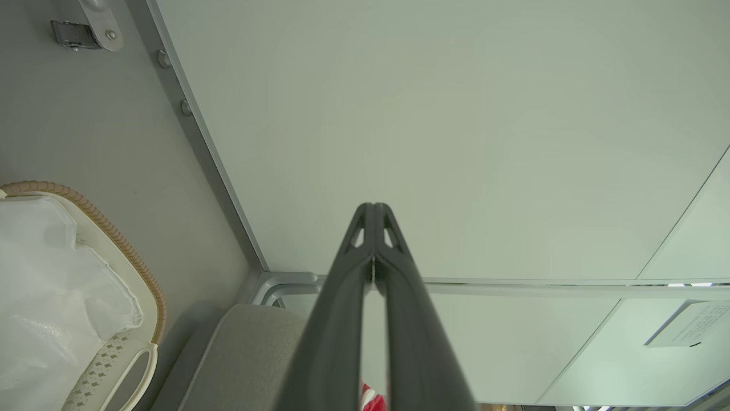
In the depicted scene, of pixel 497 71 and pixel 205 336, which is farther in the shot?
pixel 205 336

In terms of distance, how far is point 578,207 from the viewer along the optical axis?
624 mm

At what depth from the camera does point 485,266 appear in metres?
0.789

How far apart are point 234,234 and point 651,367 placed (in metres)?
1.592

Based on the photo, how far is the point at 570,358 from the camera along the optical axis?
1006 millimetres

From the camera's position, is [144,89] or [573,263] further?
[573,263]

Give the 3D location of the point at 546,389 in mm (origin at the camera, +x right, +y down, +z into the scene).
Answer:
(787, 843, 1171)

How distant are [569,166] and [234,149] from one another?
730mm

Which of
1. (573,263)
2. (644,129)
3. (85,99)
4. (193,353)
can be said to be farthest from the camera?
(573,263)

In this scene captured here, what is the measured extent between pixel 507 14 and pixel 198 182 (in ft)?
2.433

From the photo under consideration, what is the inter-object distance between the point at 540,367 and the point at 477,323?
0.401 m

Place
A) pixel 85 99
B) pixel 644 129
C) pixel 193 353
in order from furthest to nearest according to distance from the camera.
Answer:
pixel 193 353 > pixel 644 129 > pixel 85 99

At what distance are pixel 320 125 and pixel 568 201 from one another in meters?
0.576

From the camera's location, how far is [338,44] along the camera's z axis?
1.613ft

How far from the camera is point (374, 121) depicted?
1.869ft

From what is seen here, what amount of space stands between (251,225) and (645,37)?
914 mm

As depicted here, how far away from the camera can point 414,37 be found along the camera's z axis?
471mm

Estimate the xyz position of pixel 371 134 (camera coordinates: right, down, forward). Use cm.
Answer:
(1.3, -13.0, 58.5)

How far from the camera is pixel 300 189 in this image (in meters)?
0.690

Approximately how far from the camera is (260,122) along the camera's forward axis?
0.593 meters

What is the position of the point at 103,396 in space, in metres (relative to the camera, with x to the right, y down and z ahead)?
(-0.351, 0.269, 0.345)

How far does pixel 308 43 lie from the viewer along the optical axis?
0.495m

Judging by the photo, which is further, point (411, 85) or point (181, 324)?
point (181, 324)
